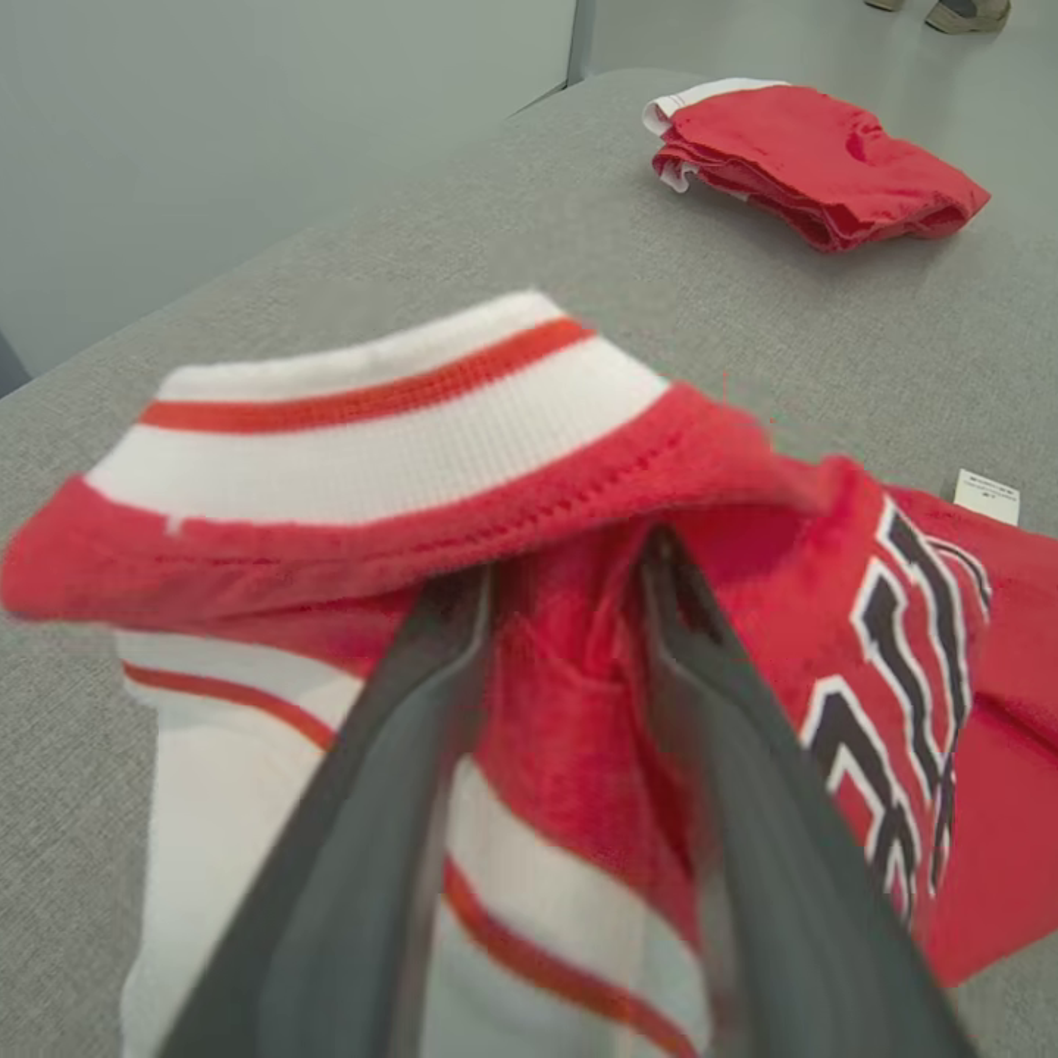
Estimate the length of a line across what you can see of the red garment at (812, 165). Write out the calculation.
Physical span ~ 16.0 cm
Edge pixels: (687, 106), (951, 232)
Span in pixels = sqrt((951 - 687)**2 + (232 - 106)**2) = 293 px
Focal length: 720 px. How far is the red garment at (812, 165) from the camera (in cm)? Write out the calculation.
Depth = focal length * physical span / span in pixels = 720 * 16.0 / 293 = 39.3 cm
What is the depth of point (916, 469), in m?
0.306
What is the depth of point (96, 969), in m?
0.170
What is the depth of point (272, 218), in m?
0.721
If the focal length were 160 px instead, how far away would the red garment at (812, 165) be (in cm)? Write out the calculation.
Depth = focal length * physical span / span in pixels = 160 * 16.0 / 293 = 8.7 cm
